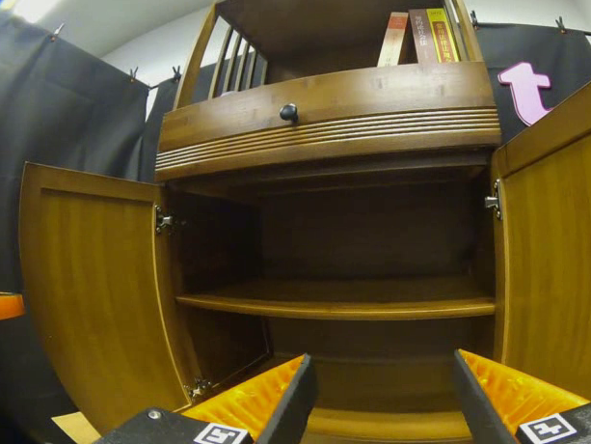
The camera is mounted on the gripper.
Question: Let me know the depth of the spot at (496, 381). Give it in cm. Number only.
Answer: 9.3

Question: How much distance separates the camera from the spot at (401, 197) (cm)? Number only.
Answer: 69.6

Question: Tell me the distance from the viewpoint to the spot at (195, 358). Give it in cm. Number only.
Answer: 54.5

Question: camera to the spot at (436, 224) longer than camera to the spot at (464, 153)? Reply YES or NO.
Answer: YES

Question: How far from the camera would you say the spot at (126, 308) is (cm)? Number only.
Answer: 42.8

